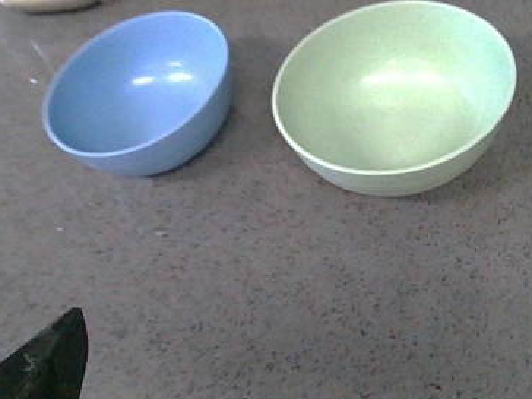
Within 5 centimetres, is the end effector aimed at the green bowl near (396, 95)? no
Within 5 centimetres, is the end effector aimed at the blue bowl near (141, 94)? no
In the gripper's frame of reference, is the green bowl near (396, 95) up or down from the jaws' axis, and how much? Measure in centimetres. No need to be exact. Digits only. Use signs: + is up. -6
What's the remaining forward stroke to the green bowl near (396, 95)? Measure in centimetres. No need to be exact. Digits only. 28
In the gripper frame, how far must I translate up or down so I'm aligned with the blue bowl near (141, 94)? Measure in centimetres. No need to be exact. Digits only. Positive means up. -8
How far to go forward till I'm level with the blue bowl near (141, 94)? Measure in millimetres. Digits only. 339
